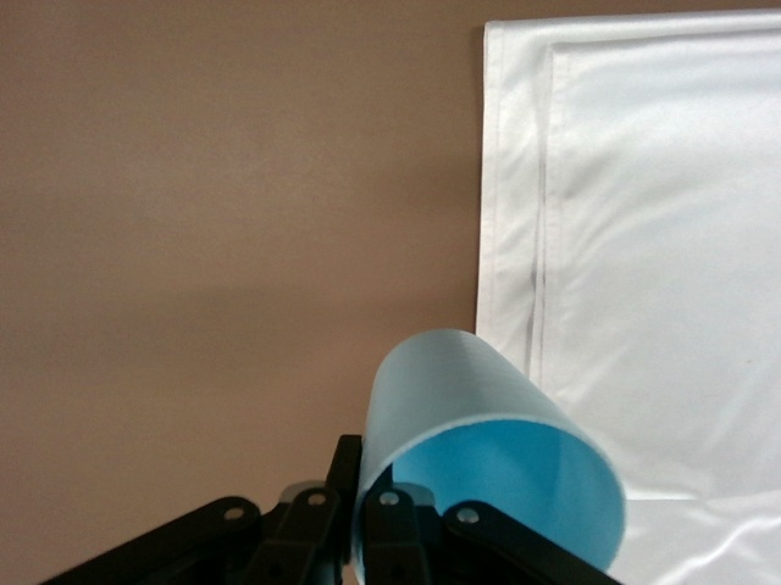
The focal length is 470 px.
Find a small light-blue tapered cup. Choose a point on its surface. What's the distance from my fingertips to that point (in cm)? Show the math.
Where the fingertips would meet: at (364, 476), depth ≈ 16.4 cm
Small light-blue tapered cup: at (472, 445), depth ≈ 20.8 cm
Forward = object depth − fingertip depth = 20.8 − 16.4 = 4.4 cm
Right of the fingertips ≈ 4.5 cm
Down from the fingertips ≈ 0.3 cm
Distance = √(forward² + right² + down²) = √(4.4² + 4.5² + 0.3²) = 6.3 cm
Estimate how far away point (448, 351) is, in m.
0.185
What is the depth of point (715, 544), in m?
0.404
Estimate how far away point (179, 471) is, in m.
0.391
